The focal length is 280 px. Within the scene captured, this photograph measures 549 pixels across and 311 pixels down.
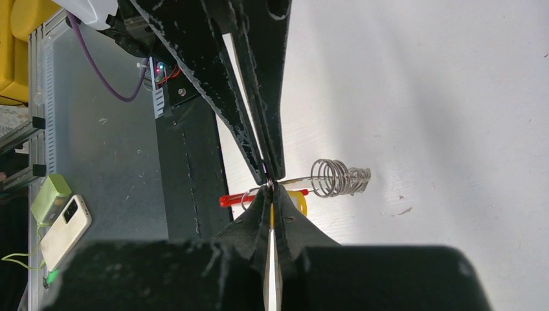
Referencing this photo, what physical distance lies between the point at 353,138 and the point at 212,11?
0.978 ft

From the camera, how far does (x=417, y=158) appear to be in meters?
0.323

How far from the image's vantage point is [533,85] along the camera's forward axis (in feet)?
0.936

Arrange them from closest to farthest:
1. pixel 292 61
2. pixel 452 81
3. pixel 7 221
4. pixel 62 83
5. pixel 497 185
pixel 497 185, pixel 452 81, pixel 292 61, pixel 62 83, pixel 7 221

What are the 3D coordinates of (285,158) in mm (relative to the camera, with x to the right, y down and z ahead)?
(16, 0, 396)

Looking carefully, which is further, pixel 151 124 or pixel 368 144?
pixel 151 124

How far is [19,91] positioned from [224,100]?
2506 millimetres

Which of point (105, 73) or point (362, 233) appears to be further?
point (105, 73)

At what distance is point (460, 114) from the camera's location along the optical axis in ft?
1.017

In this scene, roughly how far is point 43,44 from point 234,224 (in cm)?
96.9

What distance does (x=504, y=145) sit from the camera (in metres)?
0.289

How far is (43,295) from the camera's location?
2.017 feet

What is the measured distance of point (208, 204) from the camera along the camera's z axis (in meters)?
0.444

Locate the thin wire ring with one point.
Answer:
(242,199)

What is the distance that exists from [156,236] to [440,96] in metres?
0.478

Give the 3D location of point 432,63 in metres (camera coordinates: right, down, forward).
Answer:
(0.187, -0.113, 0.330)

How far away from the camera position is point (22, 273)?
2.227 ft

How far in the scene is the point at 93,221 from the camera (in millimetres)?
568
